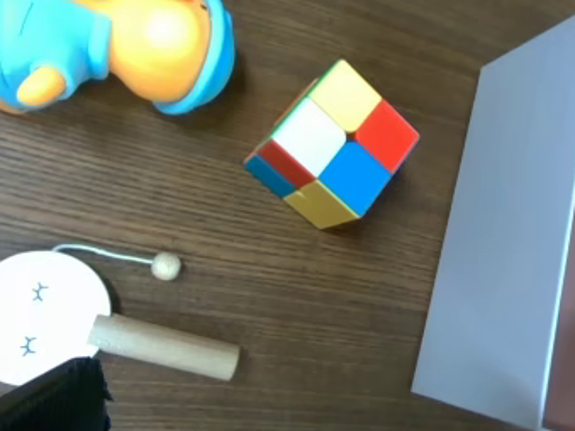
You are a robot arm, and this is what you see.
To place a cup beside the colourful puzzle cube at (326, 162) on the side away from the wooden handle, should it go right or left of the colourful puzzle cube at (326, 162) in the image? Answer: right
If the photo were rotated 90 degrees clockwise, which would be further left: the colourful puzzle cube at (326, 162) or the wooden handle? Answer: the wooden handle
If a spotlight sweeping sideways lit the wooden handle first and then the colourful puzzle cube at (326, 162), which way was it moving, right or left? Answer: right
